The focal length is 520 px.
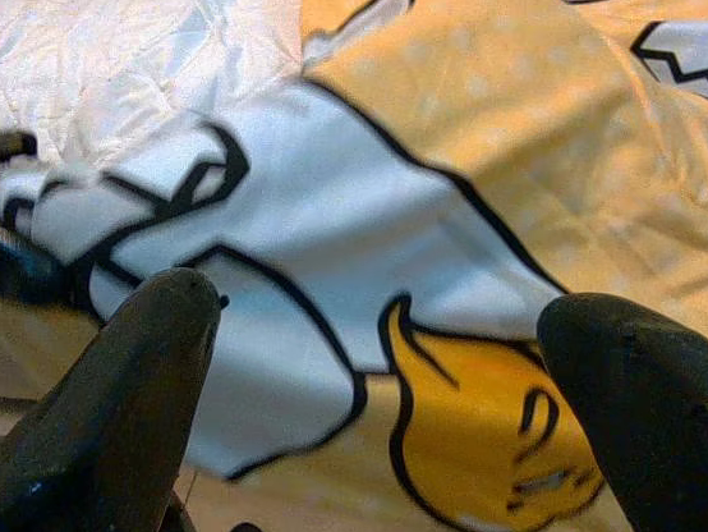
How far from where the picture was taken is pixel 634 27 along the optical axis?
1.174ft

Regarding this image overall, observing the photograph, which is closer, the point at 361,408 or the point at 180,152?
the point at 180,152

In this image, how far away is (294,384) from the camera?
21.6cm

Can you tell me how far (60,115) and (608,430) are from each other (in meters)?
0.561

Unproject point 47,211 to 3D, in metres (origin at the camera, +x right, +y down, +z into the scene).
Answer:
(-0.104, -0.018, 0.173)

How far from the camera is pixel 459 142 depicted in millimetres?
223

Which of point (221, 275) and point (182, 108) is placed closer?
point (221, 275)

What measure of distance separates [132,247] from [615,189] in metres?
0.213

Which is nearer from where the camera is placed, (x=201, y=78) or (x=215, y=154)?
(x=215, y=154)

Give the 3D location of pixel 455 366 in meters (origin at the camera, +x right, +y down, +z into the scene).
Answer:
(0.047, 0.047, 0.242)

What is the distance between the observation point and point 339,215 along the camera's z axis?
0.211 m

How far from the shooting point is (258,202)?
0.653 feet

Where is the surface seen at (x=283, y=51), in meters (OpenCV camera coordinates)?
(-0.067, -0.200, 0.482)

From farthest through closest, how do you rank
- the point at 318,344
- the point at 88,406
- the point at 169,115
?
the point at 169,115 → the point at 318,344 → the point at 88,406

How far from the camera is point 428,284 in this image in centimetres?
23.8

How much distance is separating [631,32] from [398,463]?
0.324 meters

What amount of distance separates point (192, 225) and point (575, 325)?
5.58 inches

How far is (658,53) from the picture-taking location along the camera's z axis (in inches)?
13.66

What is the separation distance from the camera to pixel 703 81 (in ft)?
1.095

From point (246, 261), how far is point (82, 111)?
0.396 meters

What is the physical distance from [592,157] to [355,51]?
119 mm

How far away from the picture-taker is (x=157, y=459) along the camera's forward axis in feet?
0.235

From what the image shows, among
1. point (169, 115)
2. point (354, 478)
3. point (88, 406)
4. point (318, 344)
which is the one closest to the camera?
point (88, 406)
